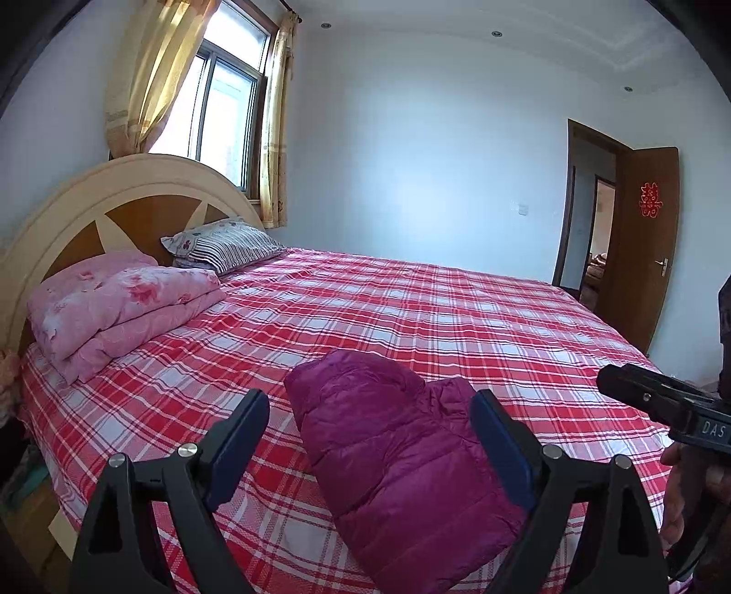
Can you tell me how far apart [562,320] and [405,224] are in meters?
1.662

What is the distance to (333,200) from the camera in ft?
7.454

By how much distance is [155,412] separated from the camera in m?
0.316

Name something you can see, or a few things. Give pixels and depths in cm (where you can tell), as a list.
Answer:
- round headboard (114, 192)
- curtained window (229, 114)
- striped pillow (224, 245): 101.2 cm
- folded pink floral quilt (124, 306)
- brown door (644, 238)
- red plaid bed sheet (411, 311): 81.8 cm

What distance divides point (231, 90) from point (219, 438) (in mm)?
2030

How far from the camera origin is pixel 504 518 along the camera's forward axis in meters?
0.173

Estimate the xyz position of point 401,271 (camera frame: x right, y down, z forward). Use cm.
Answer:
(15.0, -19.7, 125.4)

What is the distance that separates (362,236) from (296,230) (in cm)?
61.3

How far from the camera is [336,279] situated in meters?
1.061

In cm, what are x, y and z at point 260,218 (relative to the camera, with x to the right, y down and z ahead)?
(-74.4, -66.4, 176.1)

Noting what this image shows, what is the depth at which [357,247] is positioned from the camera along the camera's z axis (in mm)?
2387

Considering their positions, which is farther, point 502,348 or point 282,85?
point 282,85

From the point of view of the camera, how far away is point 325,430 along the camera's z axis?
26.9 centimetres

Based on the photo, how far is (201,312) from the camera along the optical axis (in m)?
0.673

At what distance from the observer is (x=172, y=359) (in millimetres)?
447

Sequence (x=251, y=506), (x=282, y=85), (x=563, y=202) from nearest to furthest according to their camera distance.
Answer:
(x=251, y=506) → (x=282, y=85) → (x=563, y=202)

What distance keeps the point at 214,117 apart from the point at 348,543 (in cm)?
190.2

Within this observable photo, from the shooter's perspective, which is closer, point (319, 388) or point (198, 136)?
point (319, 388)
